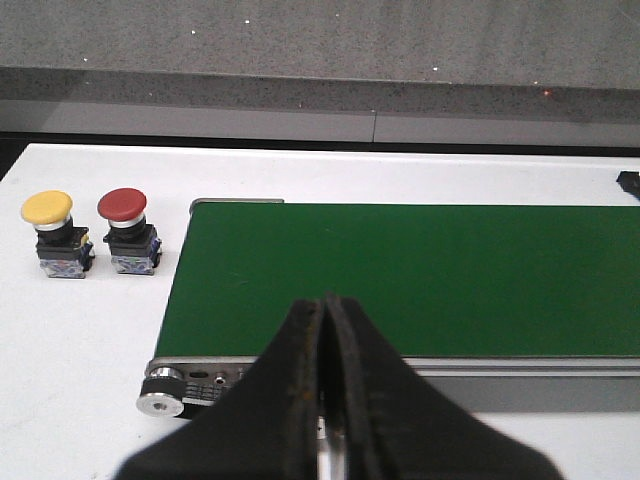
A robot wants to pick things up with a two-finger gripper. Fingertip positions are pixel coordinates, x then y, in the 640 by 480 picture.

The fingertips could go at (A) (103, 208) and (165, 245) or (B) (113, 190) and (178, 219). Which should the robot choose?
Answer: A

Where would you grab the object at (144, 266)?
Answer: [[92, 239], [165, 219]]

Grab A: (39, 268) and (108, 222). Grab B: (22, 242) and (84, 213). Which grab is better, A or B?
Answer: B

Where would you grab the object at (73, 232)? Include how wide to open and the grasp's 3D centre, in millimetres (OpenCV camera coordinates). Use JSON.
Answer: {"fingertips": [[23, 231], [92, 232]], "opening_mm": 58, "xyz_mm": [-223, 12, 419]}

